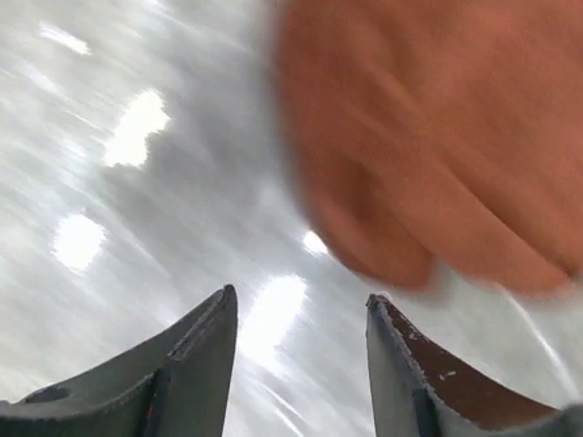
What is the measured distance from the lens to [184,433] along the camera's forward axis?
0.317ft

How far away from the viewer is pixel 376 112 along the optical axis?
227 mm

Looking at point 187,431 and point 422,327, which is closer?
point 187,431

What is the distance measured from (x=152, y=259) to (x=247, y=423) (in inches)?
3.74

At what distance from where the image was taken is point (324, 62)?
21.9 centimetres

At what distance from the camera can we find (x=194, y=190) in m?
0.222

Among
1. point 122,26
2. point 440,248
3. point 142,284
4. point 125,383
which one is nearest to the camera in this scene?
point 125,383

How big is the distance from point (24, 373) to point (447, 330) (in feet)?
0.656

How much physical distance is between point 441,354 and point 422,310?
0.165 m

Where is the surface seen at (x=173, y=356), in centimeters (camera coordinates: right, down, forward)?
(-2.2, 2.6, 9.6)

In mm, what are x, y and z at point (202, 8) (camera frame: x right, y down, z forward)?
(-35, -82, 208)

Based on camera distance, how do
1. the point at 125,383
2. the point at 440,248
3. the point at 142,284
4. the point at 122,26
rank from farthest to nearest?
the point at 440,248 > the point at 142,284 > the point at 122,26 > the point at 125,383

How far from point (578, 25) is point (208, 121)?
0.176m

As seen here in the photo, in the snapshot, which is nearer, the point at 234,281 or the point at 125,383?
the point at 125,383

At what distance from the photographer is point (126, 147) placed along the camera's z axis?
0.702 ft

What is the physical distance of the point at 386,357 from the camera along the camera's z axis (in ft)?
0.353

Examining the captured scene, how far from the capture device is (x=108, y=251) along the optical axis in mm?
221

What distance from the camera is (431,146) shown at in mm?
235

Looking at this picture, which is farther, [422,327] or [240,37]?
[422,327]

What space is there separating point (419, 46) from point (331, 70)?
0.041m

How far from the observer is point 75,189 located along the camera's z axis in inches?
8.41

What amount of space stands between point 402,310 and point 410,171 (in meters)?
0.070

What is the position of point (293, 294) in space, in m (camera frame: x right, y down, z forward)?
(0.001, 0.036, 0.241)
